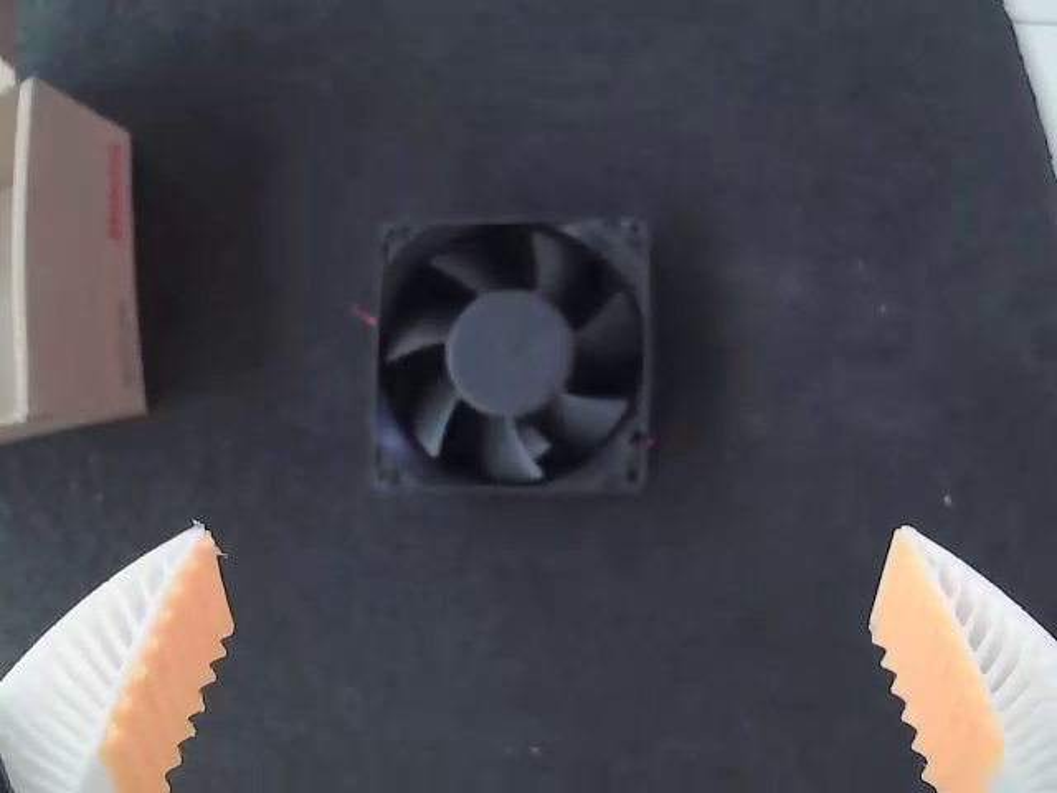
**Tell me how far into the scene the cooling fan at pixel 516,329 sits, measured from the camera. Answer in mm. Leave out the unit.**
297

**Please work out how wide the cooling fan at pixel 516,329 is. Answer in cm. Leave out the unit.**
8.9

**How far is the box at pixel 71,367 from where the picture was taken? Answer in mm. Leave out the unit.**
295

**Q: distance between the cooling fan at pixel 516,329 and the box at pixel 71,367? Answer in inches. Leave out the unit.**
6.5

